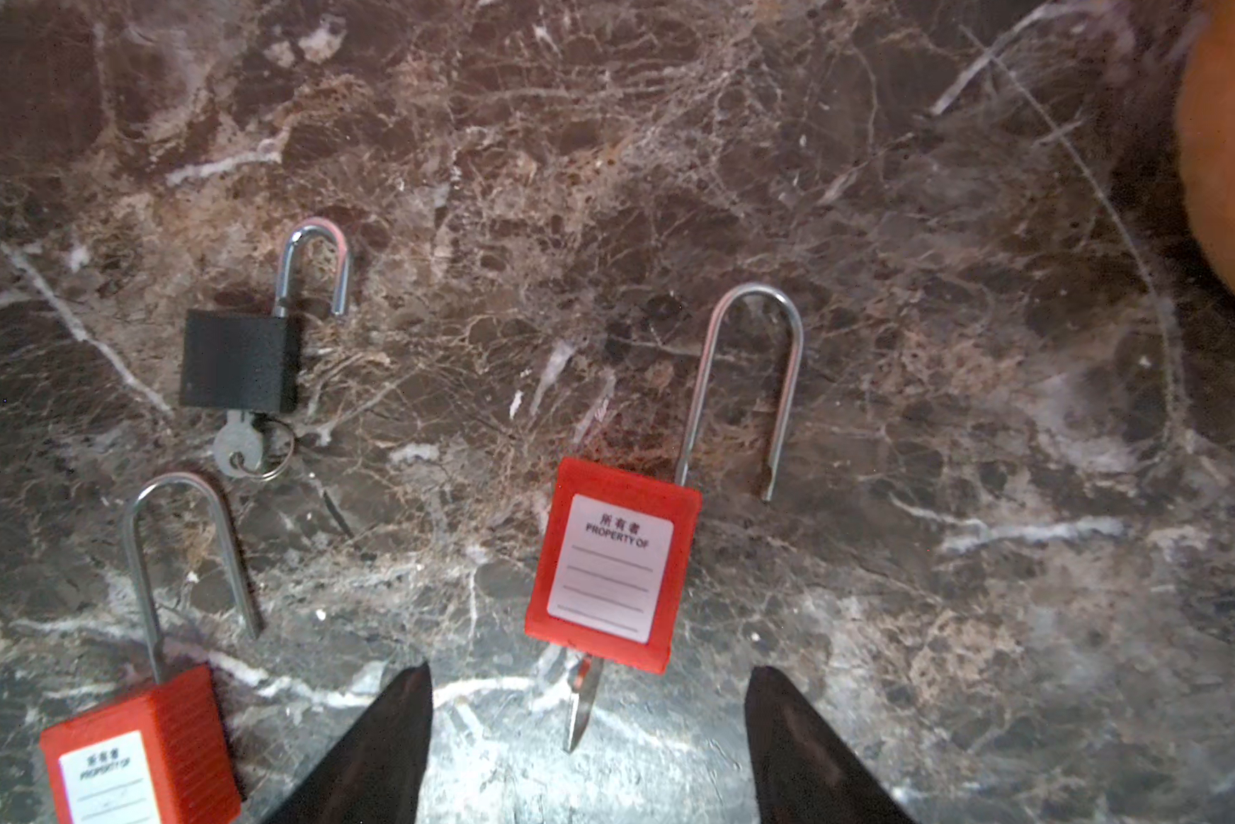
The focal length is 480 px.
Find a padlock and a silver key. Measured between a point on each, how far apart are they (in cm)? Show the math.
Padlock: pixel (140, 765), depth ≈ 13.7 cm
Silver key: pixel (239, 443), depth ≈ 15.1 cm
Difference across the image ≈ 8.8 cm
Depth difference = 15.1 - 13.7 = 1.4 cm
Distance = sqrt(difference across the image^2 + depth difference^2) = sqrt(8.8^2 + 1.4^2) = 8.9 cm
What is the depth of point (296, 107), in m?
0.16
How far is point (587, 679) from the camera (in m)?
0.15
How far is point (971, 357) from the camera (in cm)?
13.7
